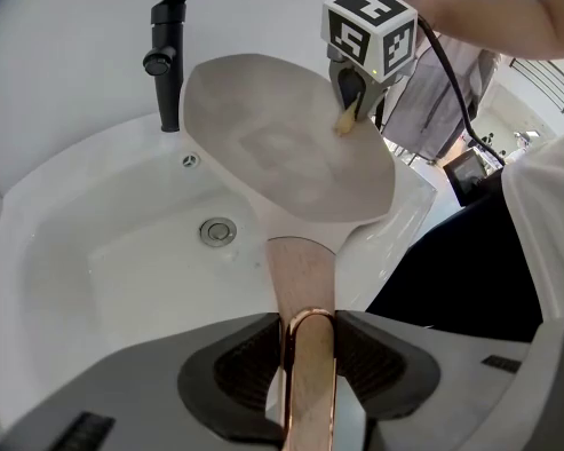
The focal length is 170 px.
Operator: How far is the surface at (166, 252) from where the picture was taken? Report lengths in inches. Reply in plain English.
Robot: The camera is separated from the surface at (166, 252) by 9.9 inches.
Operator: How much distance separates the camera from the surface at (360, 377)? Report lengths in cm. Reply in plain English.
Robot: The depth of the surface at (360, 377) is 6.3 centimeters.
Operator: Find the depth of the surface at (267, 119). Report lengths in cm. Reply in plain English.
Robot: From the lens, the surface at (267, 119) is about 27.5 centimeters away.
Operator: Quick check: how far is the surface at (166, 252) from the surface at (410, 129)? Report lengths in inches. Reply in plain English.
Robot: The distance separating the surface at (166, 252) and the surface at (410, 129) is roughly 36.5 inches.
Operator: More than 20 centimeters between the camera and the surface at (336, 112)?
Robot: yes
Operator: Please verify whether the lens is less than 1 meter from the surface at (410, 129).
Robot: yes
